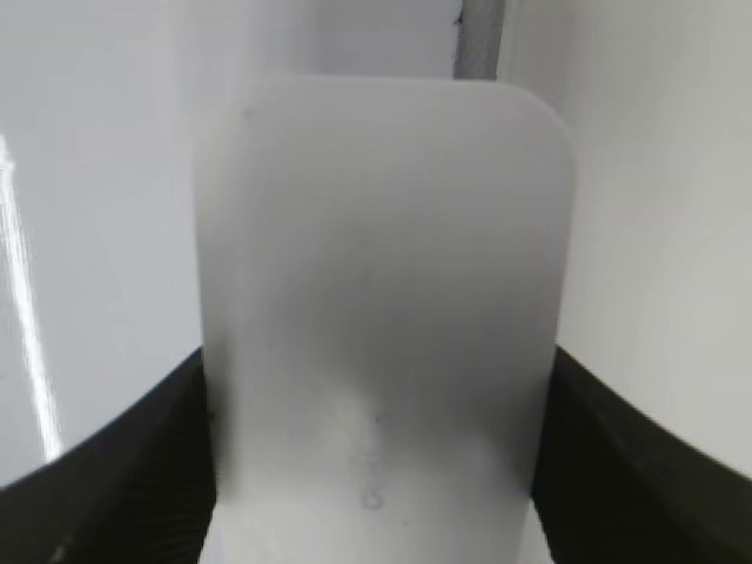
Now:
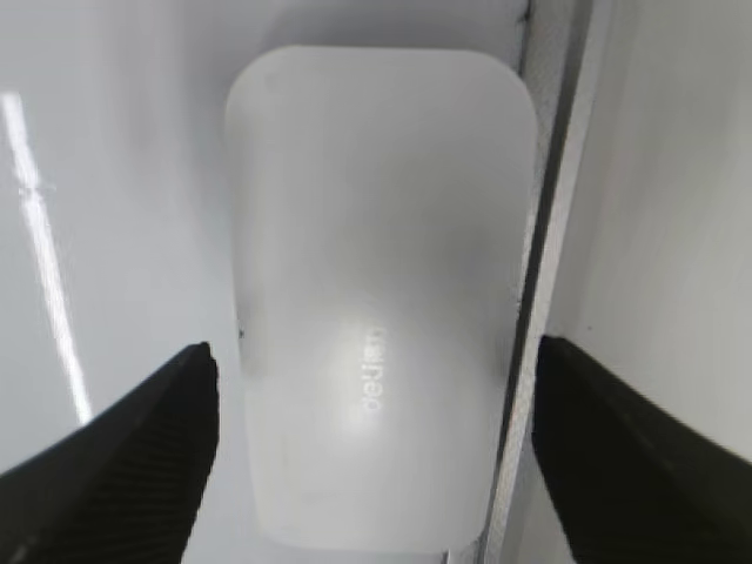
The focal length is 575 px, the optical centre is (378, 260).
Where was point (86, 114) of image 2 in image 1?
[131, 85]
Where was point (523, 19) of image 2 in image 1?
[458, 22]
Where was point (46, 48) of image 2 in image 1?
[105, 34]
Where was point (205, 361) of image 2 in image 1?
on the gripper
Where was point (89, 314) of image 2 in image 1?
[121, 250]
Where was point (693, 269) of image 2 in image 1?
[595, 215]
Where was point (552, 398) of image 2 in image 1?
on the gripper
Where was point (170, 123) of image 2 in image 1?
[196, 93]
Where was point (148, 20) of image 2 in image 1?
[184, 15]
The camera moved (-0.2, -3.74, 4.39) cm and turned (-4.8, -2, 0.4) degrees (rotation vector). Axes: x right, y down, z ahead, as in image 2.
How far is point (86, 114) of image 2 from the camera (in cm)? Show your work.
In image 1: (131, 85)
Lens distortion: small
With the camera's turn undone = (131, 85) rotated by (4.8, 2, -0.4) degrees = (146, 36)
Parallax in y = 36 - 114 = -78 px
Pixels from centre = 36 - 260 = -224 px
Depth = (focal length * move down - pixels from centre * move ahead) / parallax = (575 * (-3.74) - (-224) * 4.39) / (-78) = (-2150.5 - (-983.36)) / (-78) = -1167.14 / (-78) = 15.0 cm
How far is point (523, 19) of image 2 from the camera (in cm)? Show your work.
In image 1: (458, 22)
Lens distortion: small
With the camera's turn undone = (458, 22) rotated by (4.8, 2, -0.4) degrees = (480, -39)
Parallax in y = -39 - 19 = -58 px
Pixels from centre = -39 - 260 = -299 px
Depth = (focal length * move down - pixels from centre * move ahead) / parallax = (575 * (-3.74) - (-299) * 4.39) / (-58) = (-2150.5 - (-1312.61)) / (-58) = -837.89 / (-58) = 14.4 cm
